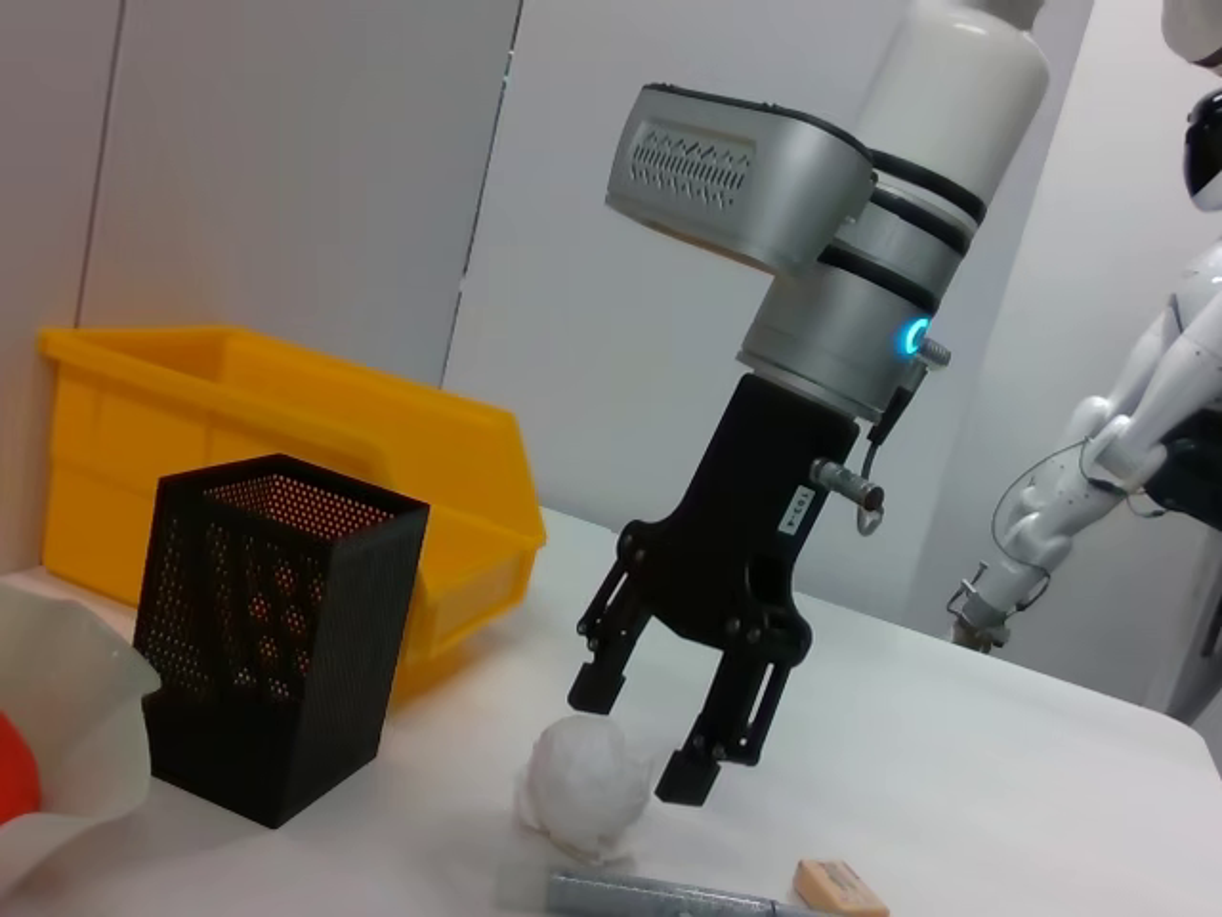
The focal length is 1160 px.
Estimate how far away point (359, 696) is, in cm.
44.2
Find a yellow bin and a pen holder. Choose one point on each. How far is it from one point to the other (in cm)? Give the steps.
Yellow bin: at (176, 400), depth ≈ 52.7 cm
Pen holder: at (281, 558), depth ≈ 39.2 cm
Gap in the image plane ≈ 10.3 cm
Depth gap = 52.7 - 39.2 = 13.5 cm
Straight-line distance = sqrt(gap in the image plane^2 + depth gap^2) = sqrt(10.3^2 + 13.5^2) = 17.0 cm
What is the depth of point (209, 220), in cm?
63.9
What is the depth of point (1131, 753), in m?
0.71
